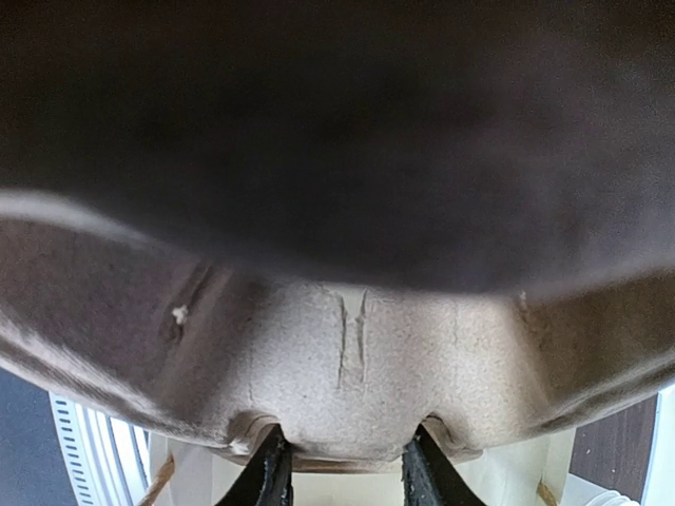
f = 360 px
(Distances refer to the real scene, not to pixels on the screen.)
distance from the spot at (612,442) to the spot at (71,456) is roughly 0.709 meters
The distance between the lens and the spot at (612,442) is 0.356 meters.
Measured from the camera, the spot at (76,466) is 0.288 meters away.
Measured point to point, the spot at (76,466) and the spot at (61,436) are 0.040 meters apart.
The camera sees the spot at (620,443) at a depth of 0.357 meters.
